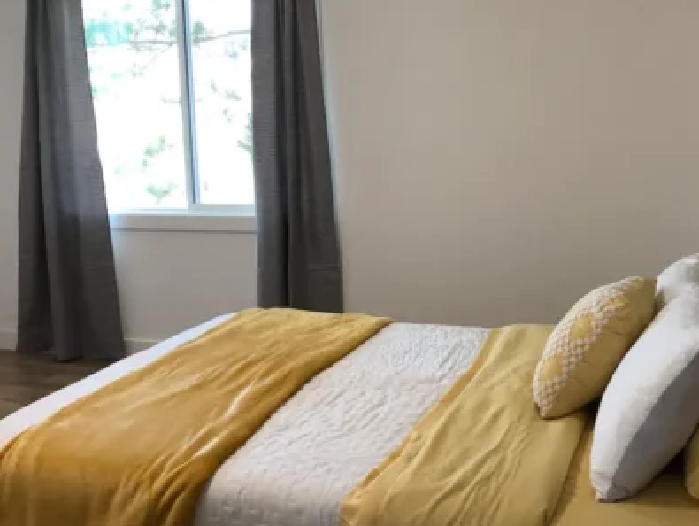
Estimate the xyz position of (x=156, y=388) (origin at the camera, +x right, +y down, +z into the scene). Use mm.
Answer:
(-545, 354, 2554)

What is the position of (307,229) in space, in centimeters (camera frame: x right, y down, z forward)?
(-21, -16, 434)

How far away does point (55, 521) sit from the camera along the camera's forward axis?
2.09m

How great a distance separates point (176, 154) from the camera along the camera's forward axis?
15.7 feet

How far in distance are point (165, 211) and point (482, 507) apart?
3345 millimetres

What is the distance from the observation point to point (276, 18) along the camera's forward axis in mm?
4202

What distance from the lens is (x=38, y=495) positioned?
2.10 meters

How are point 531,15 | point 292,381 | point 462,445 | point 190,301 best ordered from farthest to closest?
point 190,301
point 531,15
point 292,381
point 462,445

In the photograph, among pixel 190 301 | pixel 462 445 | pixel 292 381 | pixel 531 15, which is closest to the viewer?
pixel 462 445

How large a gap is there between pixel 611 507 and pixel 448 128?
2.62 meters

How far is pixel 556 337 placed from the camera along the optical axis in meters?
2.29

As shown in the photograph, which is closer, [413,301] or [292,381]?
[292,381]

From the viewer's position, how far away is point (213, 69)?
4.63 m

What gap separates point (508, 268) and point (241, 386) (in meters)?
1.95

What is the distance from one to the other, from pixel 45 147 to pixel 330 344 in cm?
247

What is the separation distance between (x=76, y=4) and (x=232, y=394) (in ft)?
9.58

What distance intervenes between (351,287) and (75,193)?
157 centimetres

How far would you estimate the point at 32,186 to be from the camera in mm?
4748

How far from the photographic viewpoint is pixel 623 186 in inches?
155

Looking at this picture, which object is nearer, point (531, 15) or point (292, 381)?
point (292, 381)

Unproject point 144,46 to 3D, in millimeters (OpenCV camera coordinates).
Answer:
(-1093, -1151, 4739)

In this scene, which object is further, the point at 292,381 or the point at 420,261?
the point at 420,261

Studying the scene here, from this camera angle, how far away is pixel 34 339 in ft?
16.3
